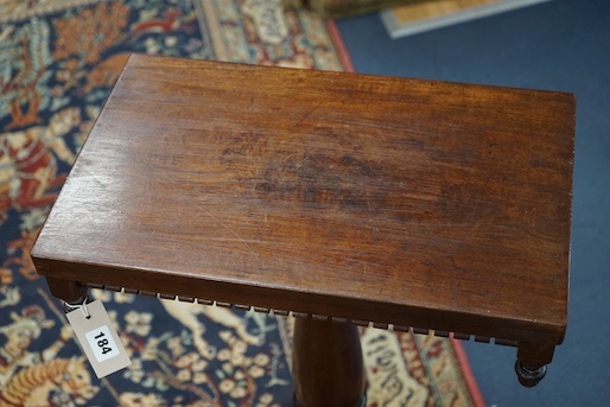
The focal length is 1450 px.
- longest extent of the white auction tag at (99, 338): 0.07 m
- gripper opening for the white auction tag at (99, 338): 0.04 m
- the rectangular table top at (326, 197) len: 0.46 m
